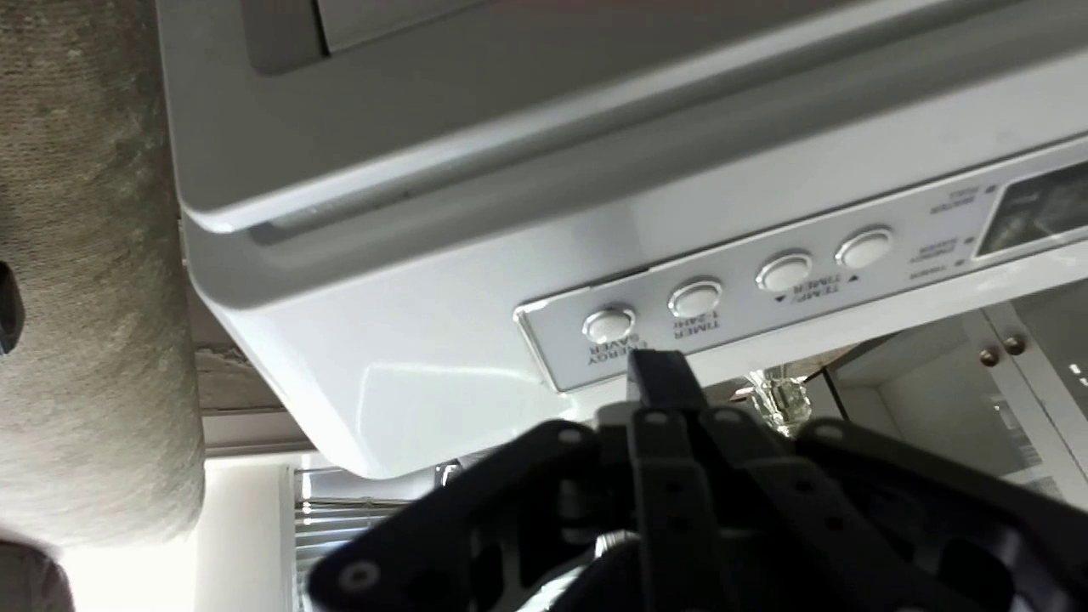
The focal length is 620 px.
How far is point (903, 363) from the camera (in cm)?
156.0
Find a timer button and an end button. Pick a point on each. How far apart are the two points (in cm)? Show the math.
Timer button: pixel (695, 299), depth: about 17.5 cm
End button: pixel (609, 325), depth: about 17.9 cm
Offset across the image: about 2.5 cm
Depth offset = 17.9 - 17.5 = 0.4 cm
Total distance = sqrt(offset across the image^2 + depth offset^2) = sqrt(2.5^2 + 0.4^2) = 2.5 cm
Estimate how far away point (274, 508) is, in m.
1.07
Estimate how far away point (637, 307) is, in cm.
17.6
